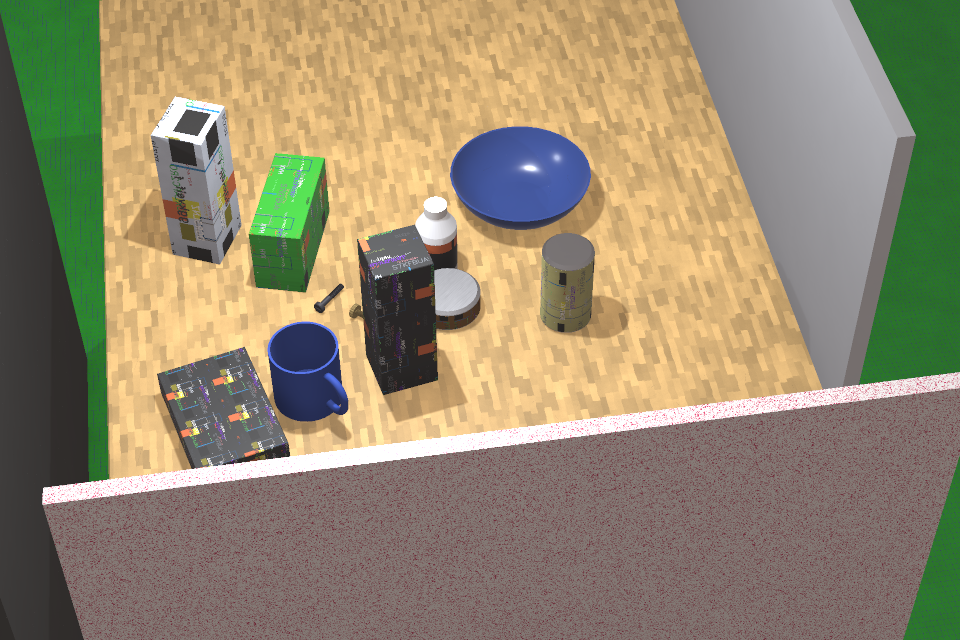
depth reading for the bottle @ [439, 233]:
2.29 meters
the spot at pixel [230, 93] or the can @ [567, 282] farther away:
The spot at pixel [230, 93]
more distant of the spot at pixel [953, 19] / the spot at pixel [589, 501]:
The spot at pixel [953, 19]
